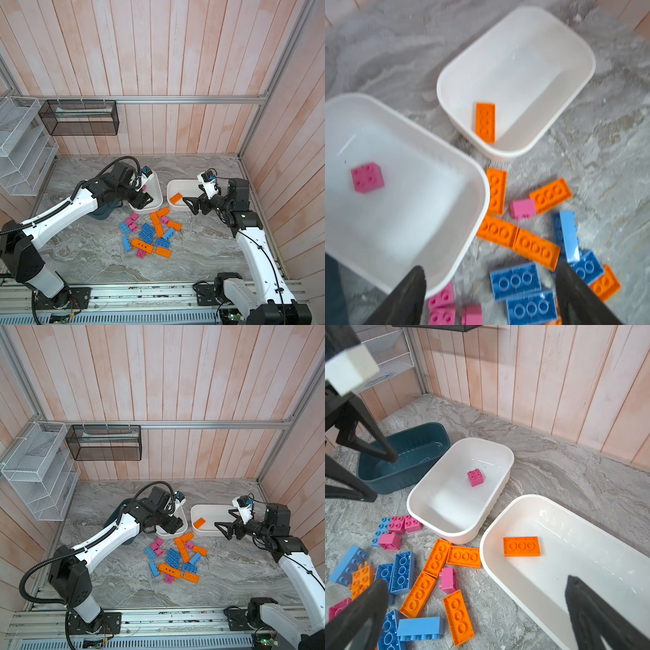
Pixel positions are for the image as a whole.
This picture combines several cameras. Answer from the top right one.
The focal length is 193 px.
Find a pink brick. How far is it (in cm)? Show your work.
Position in the image: (367, 177)
Endpoints: (364, 165), (370, 191)
Span in the image = sqrt((370 - 364)^2 + (191 - 165)^2) = 27 px
Physical span ≈ 3.6 cm
Distance = focal length * physical span / span in the image = 193 * 3.6 / 27 = 25.7 cm
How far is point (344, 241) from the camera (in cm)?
23.2
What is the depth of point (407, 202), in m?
0.285
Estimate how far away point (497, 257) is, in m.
0.284
